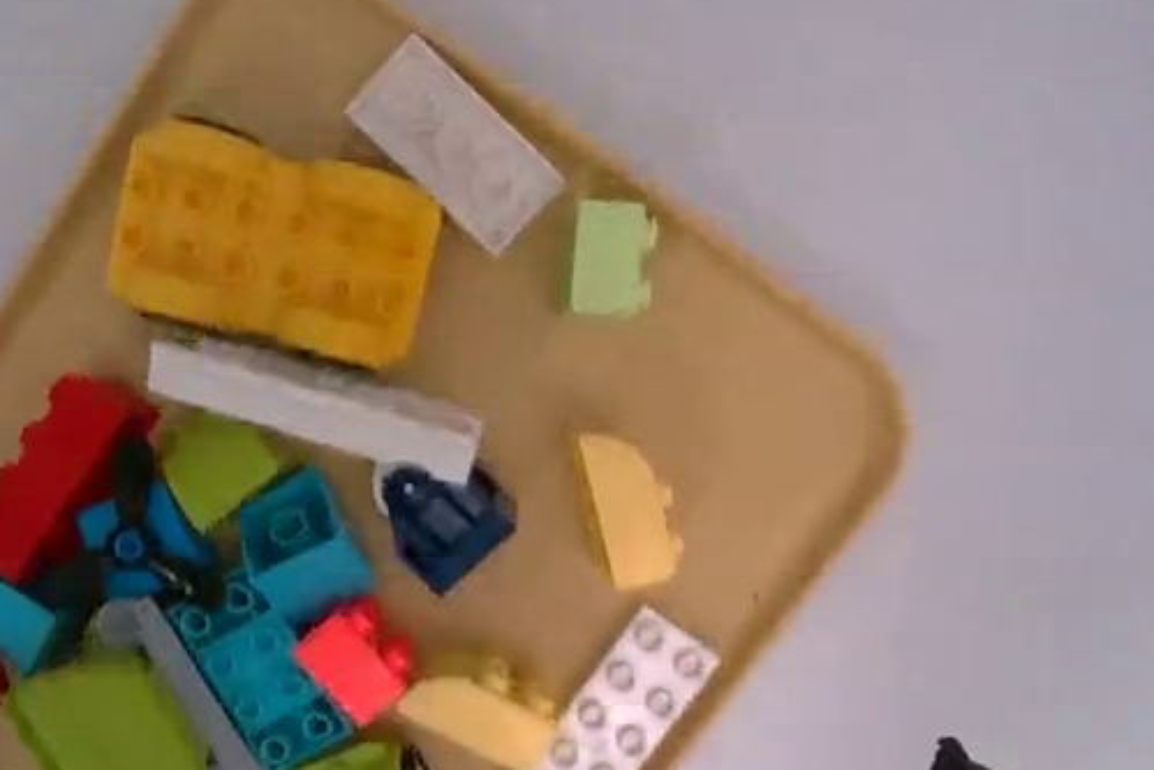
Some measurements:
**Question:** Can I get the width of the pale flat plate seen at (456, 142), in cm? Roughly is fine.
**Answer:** 3 cm.

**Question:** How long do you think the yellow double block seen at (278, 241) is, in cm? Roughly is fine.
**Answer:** 10 cm.

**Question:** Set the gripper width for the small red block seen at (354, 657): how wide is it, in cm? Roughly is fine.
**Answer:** 3 cm.

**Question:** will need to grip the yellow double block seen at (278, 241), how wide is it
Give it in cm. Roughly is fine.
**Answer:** 5 cm.

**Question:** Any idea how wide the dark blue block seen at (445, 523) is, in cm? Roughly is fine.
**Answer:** 4 cm.

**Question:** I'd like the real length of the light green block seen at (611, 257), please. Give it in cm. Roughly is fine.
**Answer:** 3 cm.

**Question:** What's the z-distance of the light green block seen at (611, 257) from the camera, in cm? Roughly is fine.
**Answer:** 27 cm.

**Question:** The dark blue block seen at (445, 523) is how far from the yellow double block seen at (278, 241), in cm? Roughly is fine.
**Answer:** 10 cm.

